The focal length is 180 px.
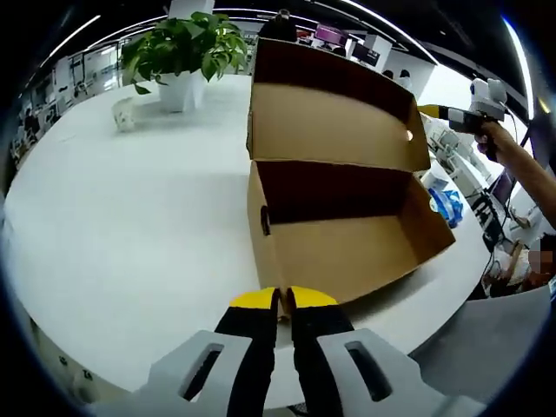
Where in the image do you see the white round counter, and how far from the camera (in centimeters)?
(130, 217), 20.4 centimeters

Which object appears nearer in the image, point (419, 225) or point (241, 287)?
point (241, 287)

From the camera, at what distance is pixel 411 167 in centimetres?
27.9

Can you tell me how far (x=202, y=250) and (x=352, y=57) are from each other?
418.9 cm

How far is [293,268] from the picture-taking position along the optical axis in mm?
216

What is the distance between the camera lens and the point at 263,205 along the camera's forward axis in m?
0.150

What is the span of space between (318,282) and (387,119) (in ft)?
0.964

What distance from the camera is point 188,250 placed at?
0.203 meters

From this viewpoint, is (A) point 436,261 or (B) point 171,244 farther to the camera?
(A) point 436,261

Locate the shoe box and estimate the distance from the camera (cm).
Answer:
(347, 243), 25.3 cm

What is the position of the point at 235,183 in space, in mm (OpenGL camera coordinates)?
(-78, 38, -289)

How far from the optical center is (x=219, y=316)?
0.542 feet

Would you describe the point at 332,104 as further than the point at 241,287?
Yes

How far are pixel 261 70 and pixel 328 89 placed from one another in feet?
0.340

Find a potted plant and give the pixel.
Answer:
(182, 54)

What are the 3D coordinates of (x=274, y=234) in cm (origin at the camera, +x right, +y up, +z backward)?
(-1.4, -3.5, -24.1)

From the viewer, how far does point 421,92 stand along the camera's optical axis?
11.296ft

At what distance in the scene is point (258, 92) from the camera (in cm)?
20.7

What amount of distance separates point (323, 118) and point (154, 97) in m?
0.683

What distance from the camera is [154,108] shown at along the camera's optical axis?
0.423m
